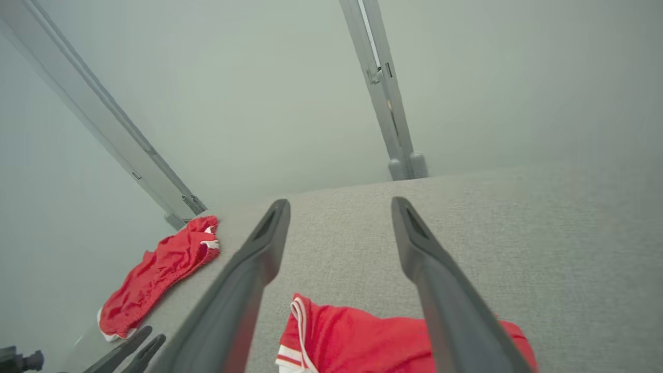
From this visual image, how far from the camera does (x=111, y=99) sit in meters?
0.964

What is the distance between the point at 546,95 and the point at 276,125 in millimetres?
698

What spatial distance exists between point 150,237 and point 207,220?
676 millimetres

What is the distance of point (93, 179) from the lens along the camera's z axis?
35.31 inches

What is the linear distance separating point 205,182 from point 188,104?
379 millimetres

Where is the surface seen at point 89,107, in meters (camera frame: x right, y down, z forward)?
(-0.901, -0.297, 0.917)

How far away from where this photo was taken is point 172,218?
111.8 centimetres

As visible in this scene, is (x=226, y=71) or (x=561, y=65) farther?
(x=226, y=71)

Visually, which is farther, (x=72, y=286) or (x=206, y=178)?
(x=206, y=178)

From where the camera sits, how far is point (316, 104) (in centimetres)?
72.8

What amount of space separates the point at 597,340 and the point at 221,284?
0.283 meters

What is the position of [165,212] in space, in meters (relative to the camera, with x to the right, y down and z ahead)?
(-0.727, 0.111, 1.112)

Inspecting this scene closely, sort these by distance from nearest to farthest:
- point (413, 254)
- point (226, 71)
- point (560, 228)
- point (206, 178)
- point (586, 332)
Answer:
point (413, 254), point (586, 332), point (560, 228), point (226, 71), point (206, 178)

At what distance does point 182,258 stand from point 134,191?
2.439ft

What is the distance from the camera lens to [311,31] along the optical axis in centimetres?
60.8

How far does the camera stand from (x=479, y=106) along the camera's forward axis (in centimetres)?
60.7

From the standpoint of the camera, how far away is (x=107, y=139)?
0.959 m

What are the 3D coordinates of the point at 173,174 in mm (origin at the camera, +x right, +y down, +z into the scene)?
(-718, -57, 1157)

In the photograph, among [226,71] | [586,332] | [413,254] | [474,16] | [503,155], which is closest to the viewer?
[413,254]

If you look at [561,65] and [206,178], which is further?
[206,178]

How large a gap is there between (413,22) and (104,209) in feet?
3.811

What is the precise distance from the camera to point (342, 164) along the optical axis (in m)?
0.832

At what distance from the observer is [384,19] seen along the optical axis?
0.556 meters
